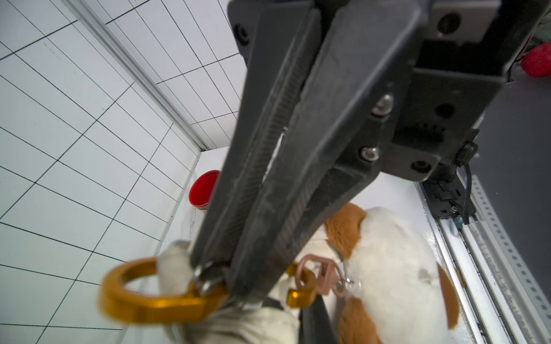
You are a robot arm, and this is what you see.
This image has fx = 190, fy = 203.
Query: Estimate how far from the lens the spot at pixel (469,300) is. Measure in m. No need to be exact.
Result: 0.31
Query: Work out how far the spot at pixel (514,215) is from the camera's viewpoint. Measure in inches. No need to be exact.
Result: 14
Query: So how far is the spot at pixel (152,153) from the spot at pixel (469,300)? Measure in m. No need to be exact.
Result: 0.81
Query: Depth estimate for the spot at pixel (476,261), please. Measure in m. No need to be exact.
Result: 0.33
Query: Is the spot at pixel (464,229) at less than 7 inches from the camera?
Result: no
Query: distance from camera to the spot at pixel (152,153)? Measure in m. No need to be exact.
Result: 0.61
